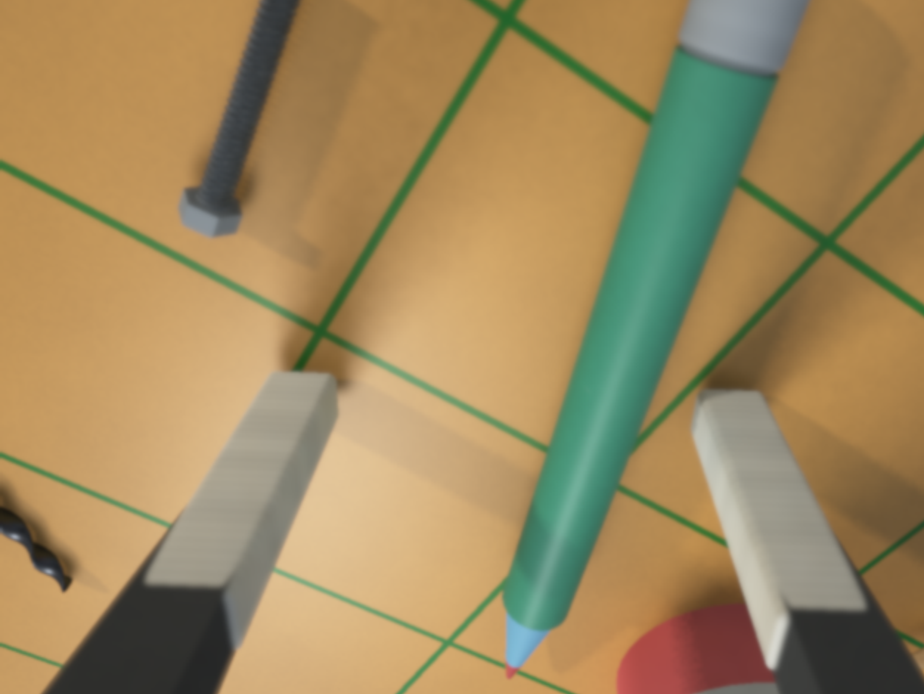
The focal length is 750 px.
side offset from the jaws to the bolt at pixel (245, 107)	Left 0.03 meters.
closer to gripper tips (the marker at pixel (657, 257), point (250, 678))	The marker at pixel (657, 257).
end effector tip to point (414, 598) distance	0.05 meters.
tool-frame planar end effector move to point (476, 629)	Left 0.01 meters / down 0.05 meters.
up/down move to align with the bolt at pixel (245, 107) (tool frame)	Up 0.04 meters.
